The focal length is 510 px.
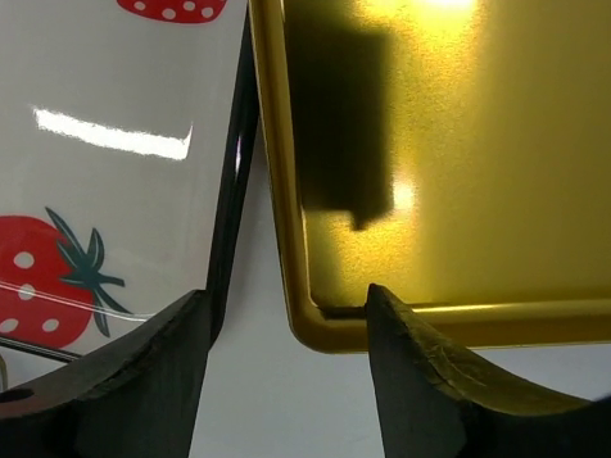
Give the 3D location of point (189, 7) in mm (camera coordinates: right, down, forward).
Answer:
(-34, -65, 148)

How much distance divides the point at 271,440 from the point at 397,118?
0.543 ft

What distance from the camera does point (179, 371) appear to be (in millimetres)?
102

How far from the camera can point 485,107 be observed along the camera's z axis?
0.149 meters

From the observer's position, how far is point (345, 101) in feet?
0.503

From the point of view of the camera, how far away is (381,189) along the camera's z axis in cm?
16.6

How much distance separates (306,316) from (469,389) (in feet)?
0.364

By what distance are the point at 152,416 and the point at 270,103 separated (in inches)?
3.81

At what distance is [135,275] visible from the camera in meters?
0.199

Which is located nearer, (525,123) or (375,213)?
(525,123)

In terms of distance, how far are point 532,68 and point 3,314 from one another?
0.220 meters

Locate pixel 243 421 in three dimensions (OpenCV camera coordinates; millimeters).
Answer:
(-29, 90, 236)

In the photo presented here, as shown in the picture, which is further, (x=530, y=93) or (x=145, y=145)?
(x=145, y=145)

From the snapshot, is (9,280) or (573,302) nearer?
(573,302)

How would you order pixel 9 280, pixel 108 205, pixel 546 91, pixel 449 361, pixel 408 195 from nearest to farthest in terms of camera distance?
pixel 449 361 → pixel 546 91 → pixel 408 195 → pixel 108 205 → pixel 9 280

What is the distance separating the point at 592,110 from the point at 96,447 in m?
0.149

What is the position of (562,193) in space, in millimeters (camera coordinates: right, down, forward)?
(80, -11, 158)

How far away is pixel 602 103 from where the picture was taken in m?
0.144

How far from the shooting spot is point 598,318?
6.93 inches

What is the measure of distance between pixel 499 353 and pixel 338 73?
0.401ft

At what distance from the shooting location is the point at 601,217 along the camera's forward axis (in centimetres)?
16.0

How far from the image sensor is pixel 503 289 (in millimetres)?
178

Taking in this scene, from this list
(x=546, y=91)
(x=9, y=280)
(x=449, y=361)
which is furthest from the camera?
(x=9, y=280)
